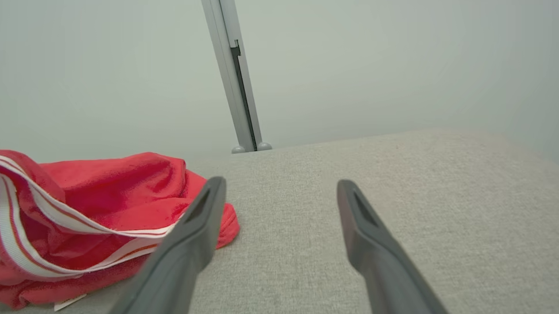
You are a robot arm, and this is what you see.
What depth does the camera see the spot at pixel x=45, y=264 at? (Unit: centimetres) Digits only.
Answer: 18.7
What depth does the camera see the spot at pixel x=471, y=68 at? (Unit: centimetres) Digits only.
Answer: 61.7
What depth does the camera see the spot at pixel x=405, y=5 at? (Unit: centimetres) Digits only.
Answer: 57.5
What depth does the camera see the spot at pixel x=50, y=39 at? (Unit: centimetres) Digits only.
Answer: 64.8
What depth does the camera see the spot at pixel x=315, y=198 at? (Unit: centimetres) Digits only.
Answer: 30.3
